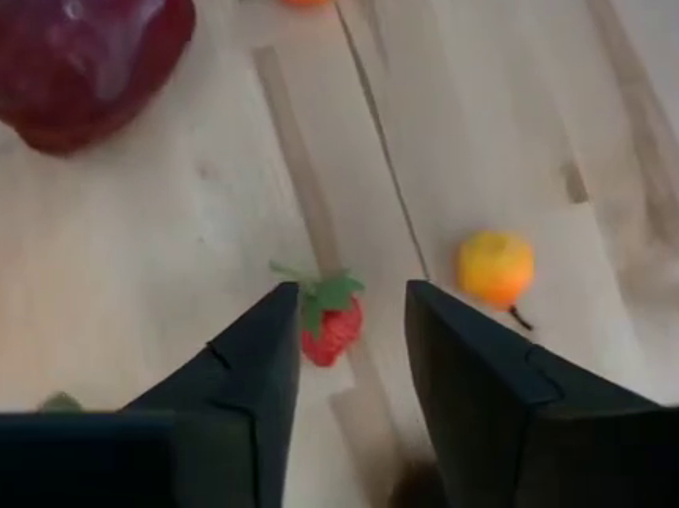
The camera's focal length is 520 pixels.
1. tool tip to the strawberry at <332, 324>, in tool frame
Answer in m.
0.004 left, 0.050 down, 0.073 forward
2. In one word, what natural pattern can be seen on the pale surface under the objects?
Woodgrain
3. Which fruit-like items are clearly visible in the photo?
A strawberry, a yellow-orange fruit, a large dark red fruit
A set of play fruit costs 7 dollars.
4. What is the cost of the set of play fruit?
7 dollars
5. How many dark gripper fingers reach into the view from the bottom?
Two
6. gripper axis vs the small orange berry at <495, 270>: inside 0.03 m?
No
